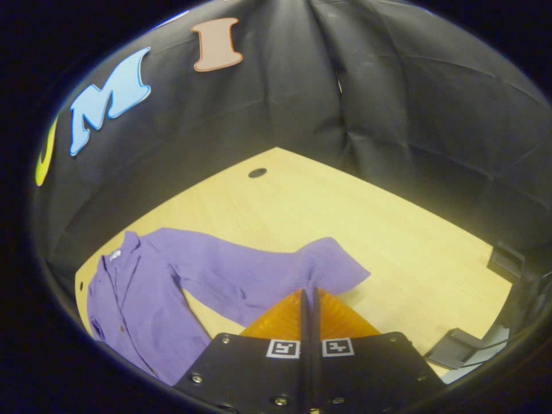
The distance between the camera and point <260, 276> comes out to 21.7 centimeters.
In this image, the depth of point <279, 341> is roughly 6.5 centimeters.
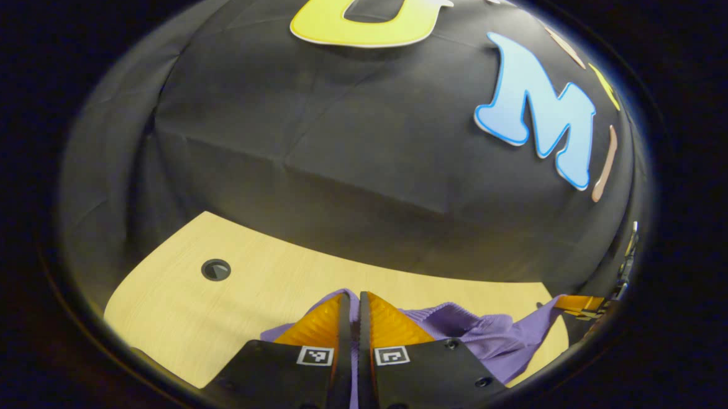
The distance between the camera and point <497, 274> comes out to 43.6 centimeters.
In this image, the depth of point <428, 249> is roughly 38.9 centimeters.
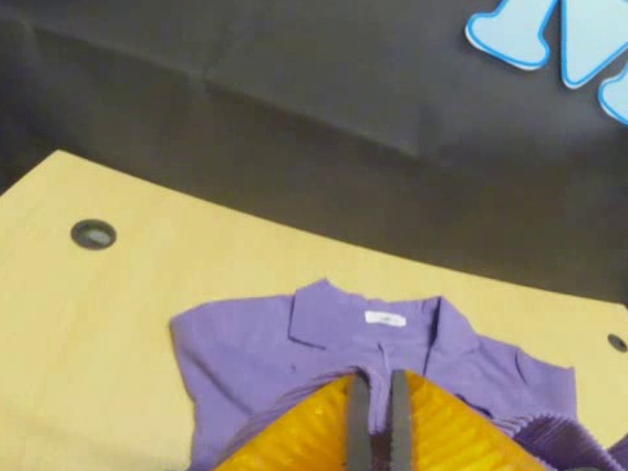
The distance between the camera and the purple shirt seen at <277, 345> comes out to 42.0 centimeters.
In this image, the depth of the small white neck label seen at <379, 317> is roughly 49.7 centimeters.
